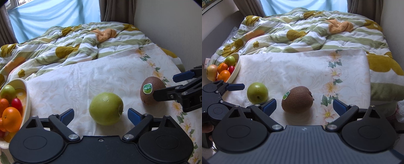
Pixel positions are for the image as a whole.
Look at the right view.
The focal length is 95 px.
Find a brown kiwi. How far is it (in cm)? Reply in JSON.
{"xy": [297, 99], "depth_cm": 16.0}
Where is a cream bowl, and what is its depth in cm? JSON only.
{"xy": [236, 70], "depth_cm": 27.3}
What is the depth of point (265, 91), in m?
0.196
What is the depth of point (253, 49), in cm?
69.0
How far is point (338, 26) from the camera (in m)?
0.603
